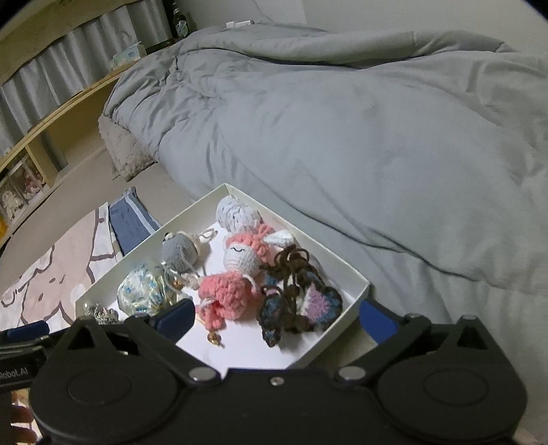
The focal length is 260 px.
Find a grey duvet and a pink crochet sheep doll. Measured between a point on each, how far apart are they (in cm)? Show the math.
Grey duvet: at (404, 149), depth ≈ 21.2 cm
Pink crochet sheep doll: at (225, 294), depth ≈ 24.3 cm
Difference in the image plane ≈ 22.2 cm
Depth difference = 24.3 - 21.2 = 3.1 cm
Total distance = √(difference in the image plane² + depth difference²) = √(22.2² + 3.1²) = 22.4 cm
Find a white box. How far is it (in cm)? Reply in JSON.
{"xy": [246, 350], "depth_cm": 24.9}
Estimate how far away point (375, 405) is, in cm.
4.4
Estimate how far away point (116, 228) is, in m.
0.462
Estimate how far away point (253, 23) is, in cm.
63.3
